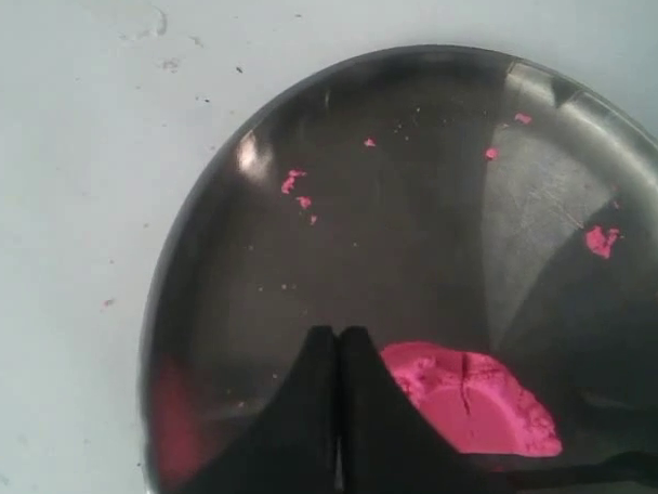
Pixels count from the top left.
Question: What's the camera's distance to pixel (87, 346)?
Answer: Relative to the camera, pixel (87, 346) sits at a depth of 18.4 centimeters.

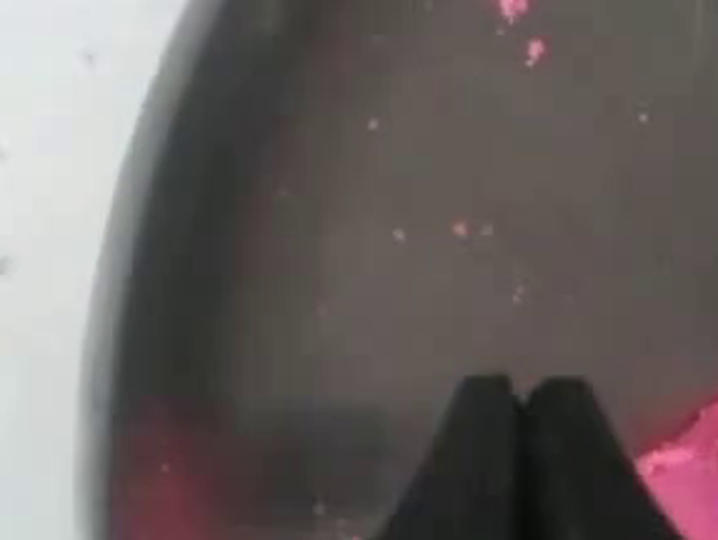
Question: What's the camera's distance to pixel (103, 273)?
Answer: Relative to the camera, pixel (103, 273) sits at a depth of 16.8 centimeters.

